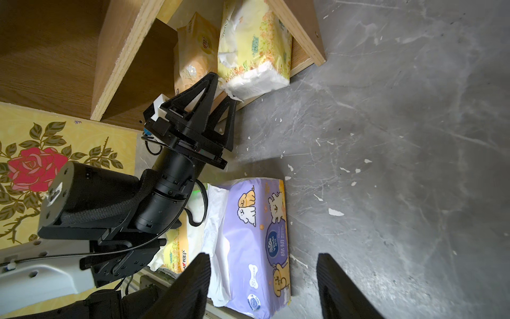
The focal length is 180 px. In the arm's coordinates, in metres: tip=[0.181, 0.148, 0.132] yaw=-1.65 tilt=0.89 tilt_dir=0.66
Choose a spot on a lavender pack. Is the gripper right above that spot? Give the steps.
Lavender pack: pixel (256, 234)
Going straight down, the gripper lands at: (338, 226)
Gap right in the picture: about -0.063 m
Gap up in the picture: about -0.008 m
Picture right, in the arm's axes = (cos(yaw), sin(yaw)) = (cos(-1.65), sin(-1.65)) = (-0.079, -0.997)
Picture up, in the arm's axes = (-sin(yaw), cos(yaw)) = (0.997, -0.079)
Move = gap right * picture right + gap up * picture up = -0.063 * (-0.079, -0.997) + (-0.008) * (0.997, -0.079) = (-0.003, 0.063) m
Goal = tip + move = (0.181, 0.148) + (-0.003, 0.063) = (0.178, 0.211) m
Distance to move = sqrt((-0.003)^2 + 0.063^2) = 0.063 m
Lined up (within 0.02 m)? 0.063 >= 0.02, so no
